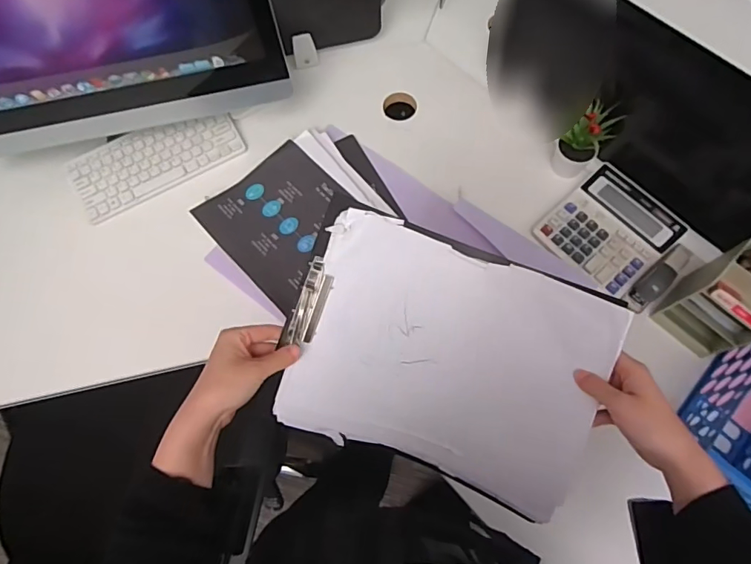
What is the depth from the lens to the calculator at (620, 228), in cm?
70.7
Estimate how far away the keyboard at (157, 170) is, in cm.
79.8
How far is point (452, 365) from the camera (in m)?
0.453
